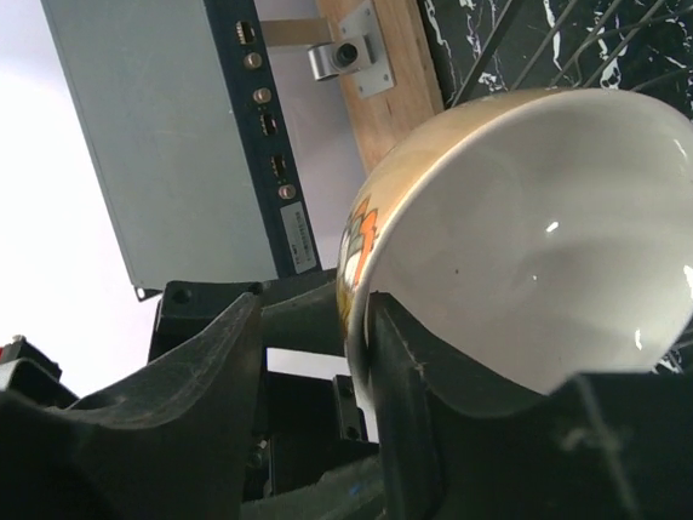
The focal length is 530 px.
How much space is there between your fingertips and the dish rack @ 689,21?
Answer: 0.296 meters in a straight line.
